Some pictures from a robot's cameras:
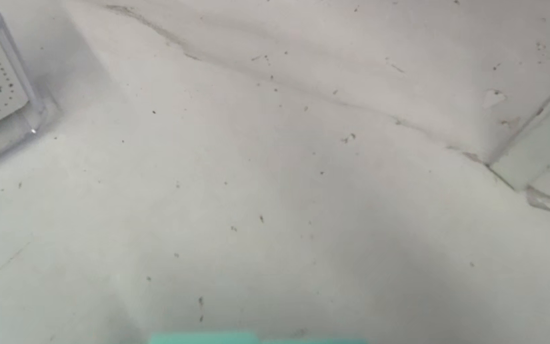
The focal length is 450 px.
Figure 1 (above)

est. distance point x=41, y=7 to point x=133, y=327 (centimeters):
14
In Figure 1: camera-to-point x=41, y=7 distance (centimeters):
18
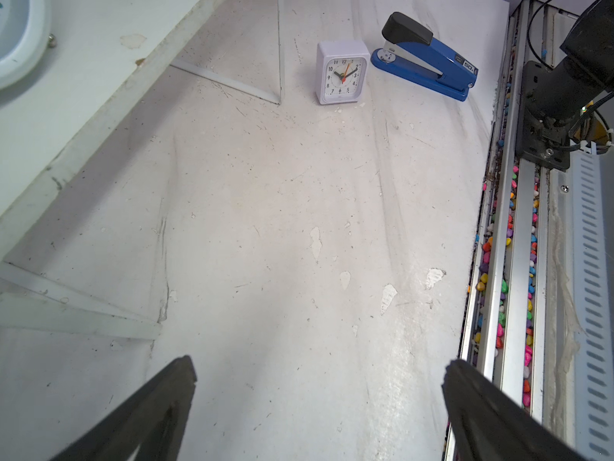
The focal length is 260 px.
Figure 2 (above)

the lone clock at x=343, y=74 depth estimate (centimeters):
32
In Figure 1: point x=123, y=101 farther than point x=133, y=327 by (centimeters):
3
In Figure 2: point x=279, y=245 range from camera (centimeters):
27
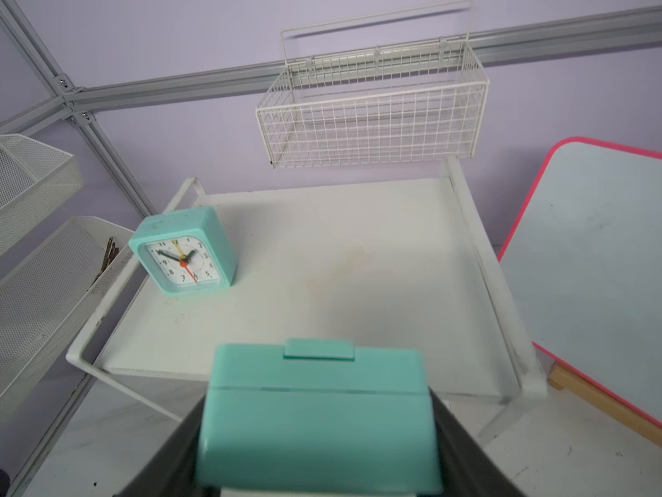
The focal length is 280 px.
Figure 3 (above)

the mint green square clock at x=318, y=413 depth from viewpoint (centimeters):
7
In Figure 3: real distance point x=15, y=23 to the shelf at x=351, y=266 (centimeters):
72
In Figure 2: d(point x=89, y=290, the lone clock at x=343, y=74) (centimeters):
34
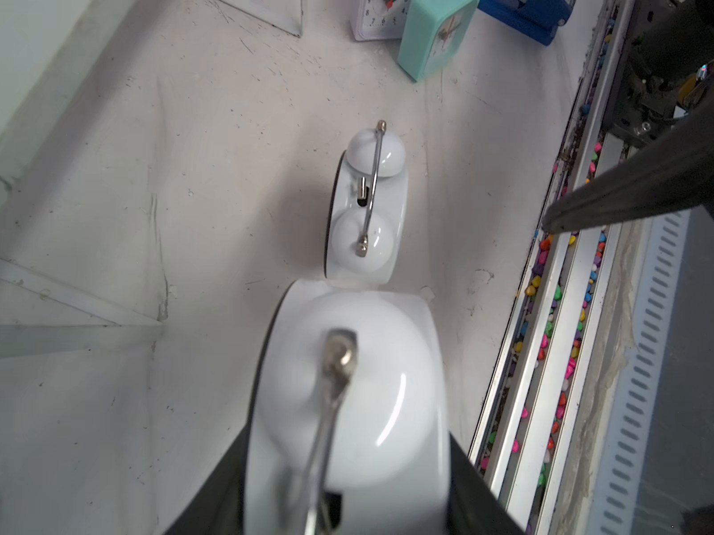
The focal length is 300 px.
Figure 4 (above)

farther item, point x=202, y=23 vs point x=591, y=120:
point x=591, y=120
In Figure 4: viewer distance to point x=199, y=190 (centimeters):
25
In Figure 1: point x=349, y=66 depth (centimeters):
19
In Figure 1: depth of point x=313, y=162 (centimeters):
17
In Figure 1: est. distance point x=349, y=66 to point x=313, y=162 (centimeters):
5
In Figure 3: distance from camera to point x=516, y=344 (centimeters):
15
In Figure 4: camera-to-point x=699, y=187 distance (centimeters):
11
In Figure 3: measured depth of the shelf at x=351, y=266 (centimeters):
23
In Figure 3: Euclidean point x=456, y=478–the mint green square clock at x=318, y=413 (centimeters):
3
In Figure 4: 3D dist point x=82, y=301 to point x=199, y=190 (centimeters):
12
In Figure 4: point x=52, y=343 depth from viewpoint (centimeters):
22
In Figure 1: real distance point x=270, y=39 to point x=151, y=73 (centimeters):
5
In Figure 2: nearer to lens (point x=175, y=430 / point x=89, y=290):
point x=175, y=430
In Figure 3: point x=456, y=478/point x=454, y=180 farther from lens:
point x=454, y=180
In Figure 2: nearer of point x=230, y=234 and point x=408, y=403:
point x=408, y=403
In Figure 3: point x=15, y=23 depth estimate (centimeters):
45
